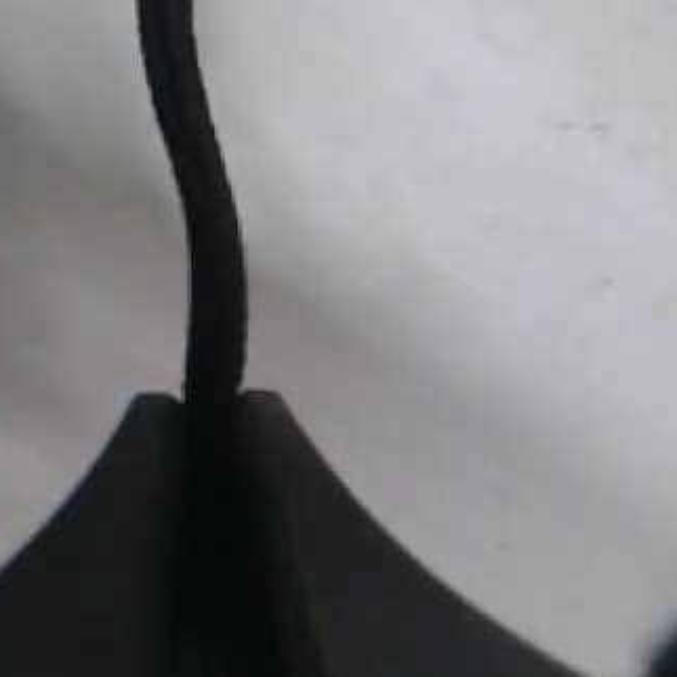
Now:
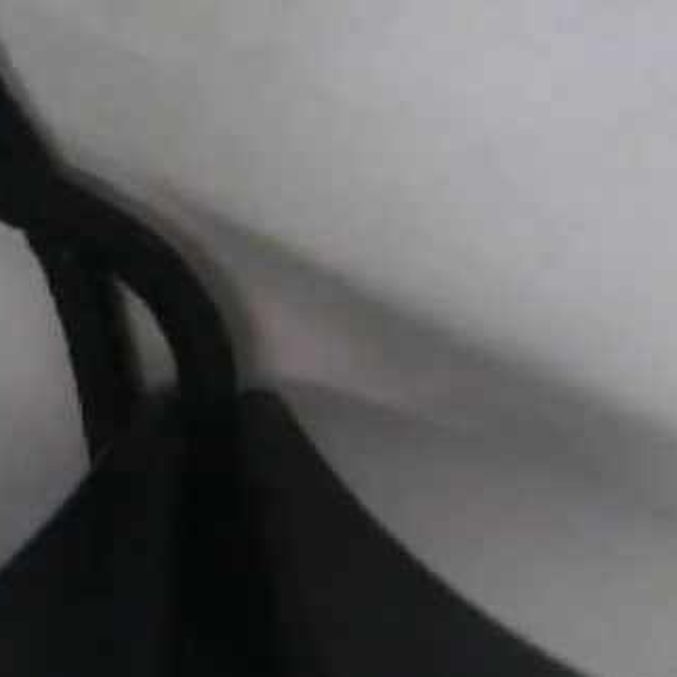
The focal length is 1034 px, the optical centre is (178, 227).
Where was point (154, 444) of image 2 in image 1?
on the gripper
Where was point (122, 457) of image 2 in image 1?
on the gripper
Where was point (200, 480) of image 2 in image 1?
on the gripper
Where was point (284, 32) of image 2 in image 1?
out of view
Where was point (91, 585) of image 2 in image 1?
on the gripper
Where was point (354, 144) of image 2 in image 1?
out of view
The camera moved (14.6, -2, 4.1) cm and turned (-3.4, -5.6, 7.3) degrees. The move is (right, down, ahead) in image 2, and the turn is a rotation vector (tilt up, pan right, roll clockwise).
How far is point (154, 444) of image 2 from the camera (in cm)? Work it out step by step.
Same point in image 1: it moves with the camera, so can't triangulate
Estimated depth ≈ 10.1 cm
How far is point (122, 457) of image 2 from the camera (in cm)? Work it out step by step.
Same point in image 1: it moves with the camera, so can't triangulate
Estimated depth ≈ 9.8 cm
